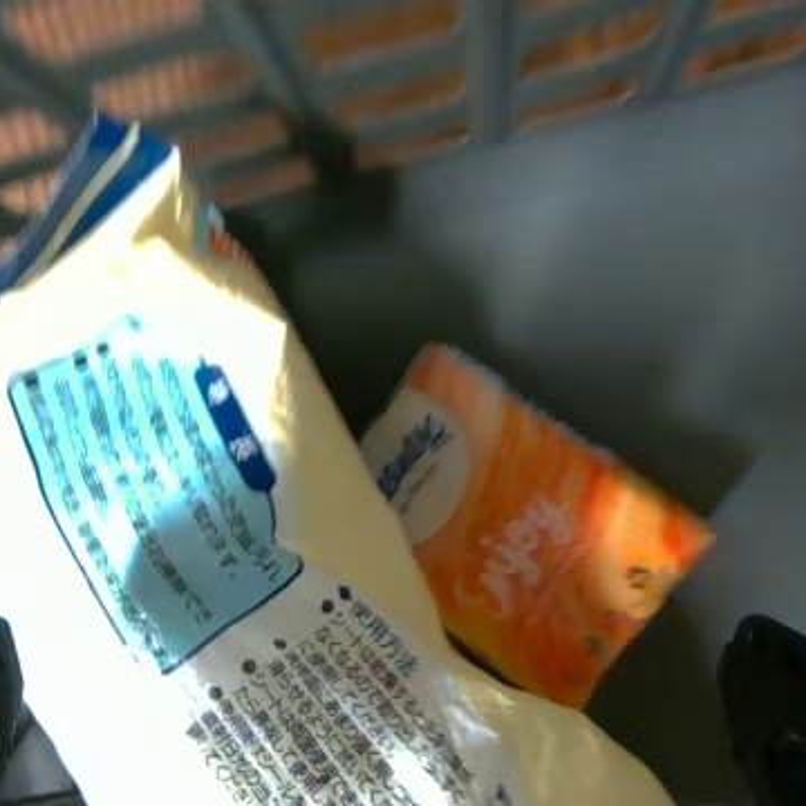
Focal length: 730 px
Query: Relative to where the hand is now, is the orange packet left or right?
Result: Right
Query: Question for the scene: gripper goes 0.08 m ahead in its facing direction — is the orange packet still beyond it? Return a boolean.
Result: False
